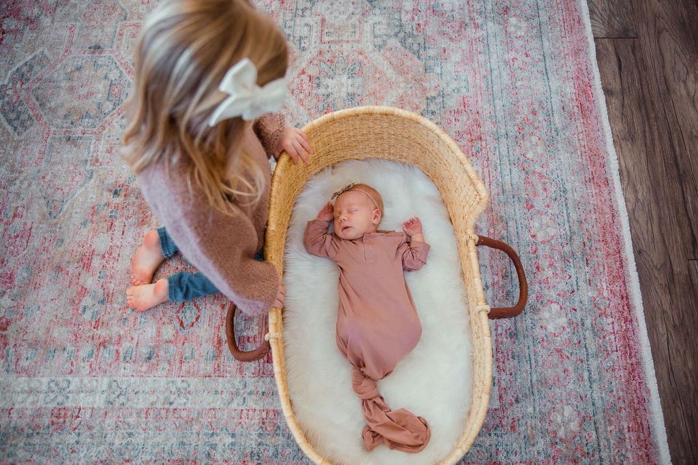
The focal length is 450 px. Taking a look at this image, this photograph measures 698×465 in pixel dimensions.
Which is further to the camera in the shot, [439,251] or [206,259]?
[439,251]

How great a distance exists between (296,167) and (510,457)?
36.0 inches

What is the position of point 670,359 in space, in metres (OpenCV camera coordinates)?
(0.88, 0.35, 1.22)

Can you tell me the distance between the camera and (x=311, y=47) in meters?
1.48

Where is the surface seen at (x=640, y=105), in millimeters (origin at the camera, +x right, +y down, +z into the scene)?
(947, -414, 1455)

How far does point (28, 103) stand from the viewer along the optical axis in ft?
4.69

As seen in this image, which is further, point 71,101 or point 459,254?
point 71,101

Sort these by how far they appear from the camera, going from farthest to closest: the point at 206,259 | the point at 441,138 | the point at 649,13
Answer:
the point at 649,13, the point at 441,138, the point at 206,259

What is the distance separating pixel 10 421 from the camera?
1145 mm

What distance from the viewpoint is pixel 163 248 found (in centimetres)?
124

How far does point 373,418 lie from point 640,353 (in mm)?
761

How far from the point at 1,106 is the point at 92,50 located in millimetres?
335

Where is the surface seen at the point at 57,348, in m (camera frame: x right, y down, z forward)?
(-0.78, 0.31, 1.20)

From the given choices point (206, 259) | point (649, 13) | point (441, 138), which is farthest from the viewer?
point (649, 13)

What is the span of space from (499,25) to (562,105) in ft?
1.15

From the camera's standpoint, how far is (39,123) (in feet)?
4.61

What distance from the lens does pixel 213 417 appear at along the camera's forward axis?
1147 millimetres

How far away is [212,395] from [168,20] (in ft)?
3.01

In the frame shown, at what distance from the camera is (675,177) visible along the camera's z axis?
139 centimetres

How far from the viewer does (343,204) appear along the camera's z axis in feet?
3.90

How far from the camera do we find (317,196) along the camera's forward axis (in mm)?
1273

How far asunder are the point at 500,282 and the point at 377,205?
411 millimetres
